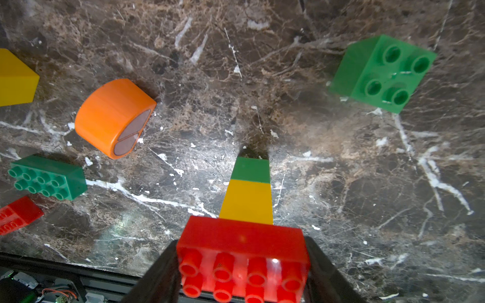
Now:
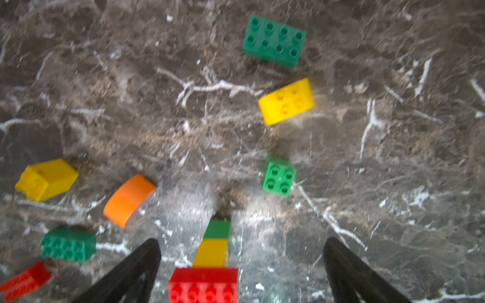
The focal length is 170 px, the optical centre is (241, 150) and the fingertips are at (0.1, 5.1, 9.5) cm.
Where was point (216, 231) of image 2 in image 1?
[251, 171]
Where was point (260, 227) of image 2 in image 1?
[311, 172]
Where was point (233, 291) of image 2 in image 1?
[300, 273]
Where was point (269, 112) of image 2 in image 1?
out of view
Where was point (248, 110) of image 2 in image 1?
out of view
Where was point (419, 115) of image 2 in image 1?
out of view
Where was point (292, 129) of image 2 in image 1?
out of view
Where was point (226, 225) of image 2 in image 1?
[265, 165]
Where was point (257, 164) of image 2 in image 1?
[327, 65]
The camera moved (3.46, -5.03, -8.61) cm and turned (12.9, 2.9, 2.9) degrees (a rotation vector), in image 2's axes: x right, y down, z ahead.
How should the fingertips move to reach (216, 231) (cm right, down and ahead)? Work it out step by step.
Same point in image 1: (251, 171)
Lens distortion: small
Without the rotation = (251, 171) rotated by (-12.9, -2.9, -2.9) degrees = (245, 211)
Parallax in x = 245 − 216 = 29 px
Pixels from centre = 245 − 241 = 4 px
Depth = (focal length × move right − pixels from centre × move ahead) ÷ parallax = (170 × 3.46 − 4 × (-8.61)) ÷ 29 = (588.2 − (-34.44)) ÷ 29 = 622.64 ÷ 29 = 21.5 cm
Right of the camera ≈ -3.2 cm
Down from the camera ≈ 9.5 cm
From the fingertips = (right, down, depth) − fingertips = (-3.2, 9.5, 21.5) − (0.1, 5.1, 9.5) = (-3.3, 4.4, 12.0) cm
Between the fingers? no
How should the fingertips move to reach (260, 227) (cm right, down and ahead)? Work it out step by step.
Same point in image 1: (311, 172)
Lens distortion: small
Without the rotation = (311, 172) rotated by (-12.9, -2.9, -2.9) degrees = (307, 208)
Parallax in x = 307 − 260 = 47 px
Pixels from centre = 307 − 241 = 66 px
Depth = (focal length × move right − pixels from centre × move ahead) ÷ parallax = (170 × 3.46 − 66 × (-8.61)) ÷ 47 = (588.2 − (-568.26)) ÷ 47 = 1156.46 ÷ 47 = 24.6 cm
Right of the camera ≈ 2.7 cm
Down from the camera ≈ 10.4 cm
From the fingertips = (right, down, depth) − fingertips = (2.7, 10.4, 24.6) − (0.1, 5.1, 9.5) = (2.6, 5.3, 15.1) cm
Between the fingers? no
